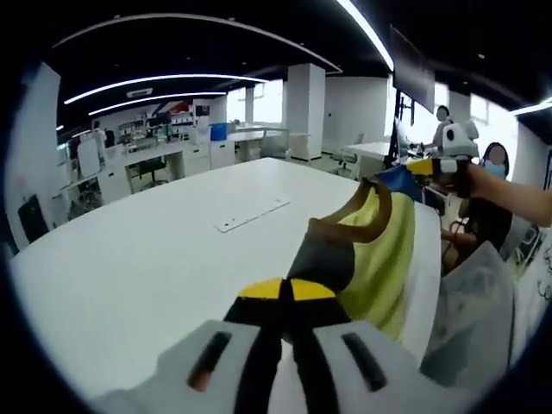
Depth to the thin flat white strip at pixel (252, 216), please. Answer in mm. -> The camera is 585 mm from the thin flat white strip at pixel (252, 216).
The surface at (150, 106) vs the large white table at pixel (147, 259): is the first one nearer the camera? Write 1 for yes and 0 for no. -> 0
Can you tell how far the surface at (240, 291) is from the camera? Answer in mm. -> About 324 mm from the camera.
Give the 3D distance separating the thin flat white strip at pixel (252, 216) and the surface at (244, 280). Answer in mm. -> The distance is about 265 mm.
